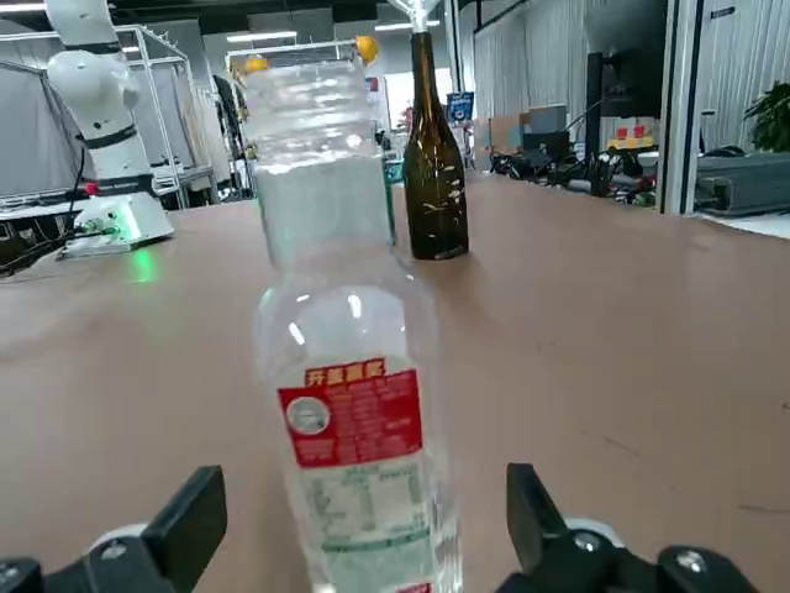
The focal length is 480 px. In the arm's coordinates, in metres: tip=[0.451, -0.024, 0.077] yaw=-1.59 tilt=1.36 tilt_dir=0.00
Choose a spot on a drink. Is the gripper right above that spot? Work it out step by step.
Drink: at (352, 372)
Going straight down, the gripper lands at: (370, 466)
Offset right in the picture ≈ 0.000 m
Offset up in the picture ≈ -0.009 m (measured in the arm's xy plane; from this camera angle, the point appears above the landing spot)
Picture right, in the arm's axes = (cos(yaw), sin(yaw)) = (cos(-1.59), sin(-1.59)) = (-0.019, -1.000)
Picture up, in the arm's axes = (-sin(yaw), cos(yaw)) = (1.000, -0.019)
Move = offset right · picture right + offset up · picture up = 0.000 · (-0.019, -1.000) + (-0.009) · (1.000, -0.019) = (-0.009, 0.000) m
Goal = tip + move = (0.451, -0.024) + (-0.009, 0.000) = (0.442, -0.024) m
Distance to move = √((-0.009)² + 0.000²) = 0.009 m
Lined up (within 0.02 m)? 0.009 < 0.02, so yes
